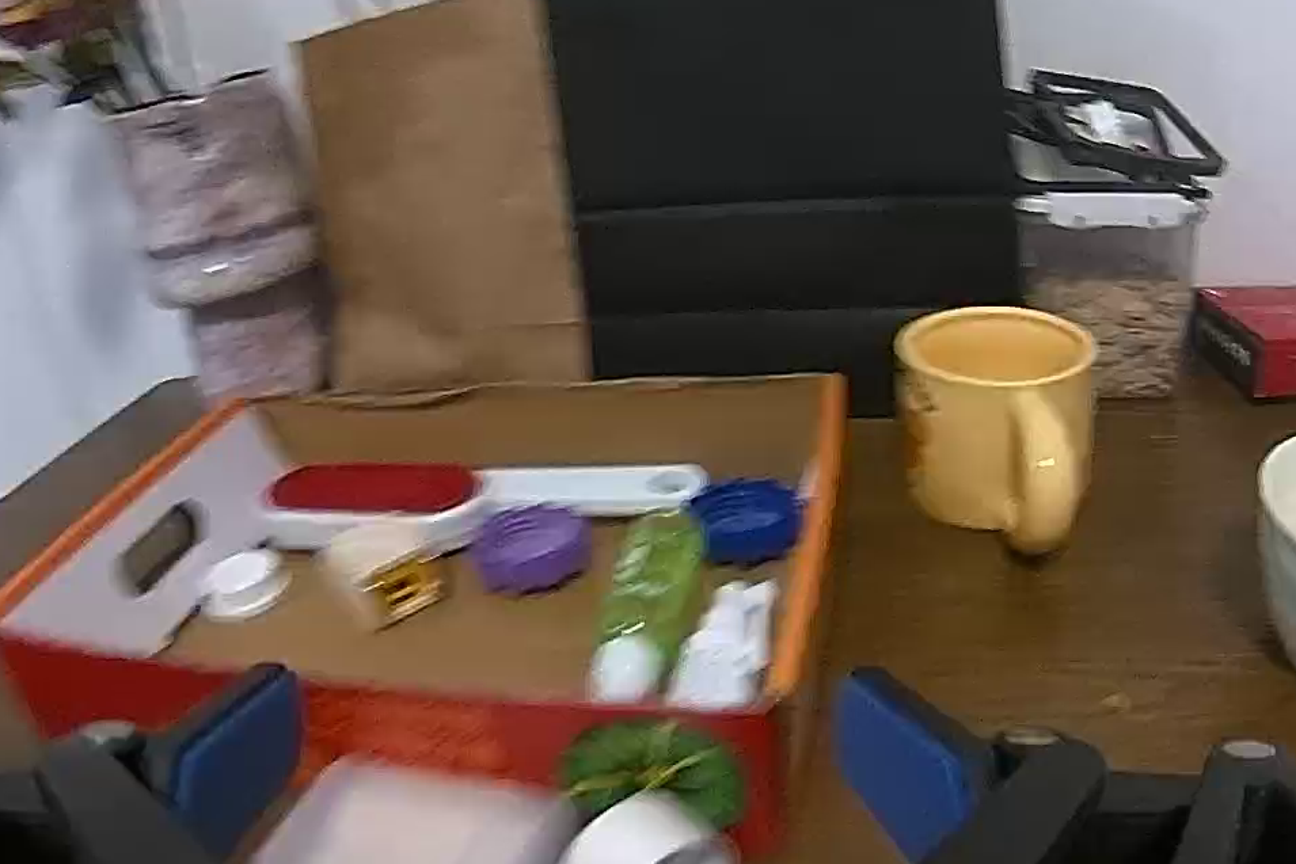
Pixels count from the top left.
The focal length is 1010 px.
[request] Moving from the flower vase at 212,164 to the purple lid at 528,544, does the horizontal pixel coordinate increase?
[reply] Yes.
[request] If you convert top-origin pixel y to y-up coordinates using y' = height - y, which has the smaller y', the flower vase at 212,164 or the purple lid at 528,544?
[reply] The purple lid.
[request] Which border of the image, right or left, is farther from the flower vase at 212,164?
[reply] Right.
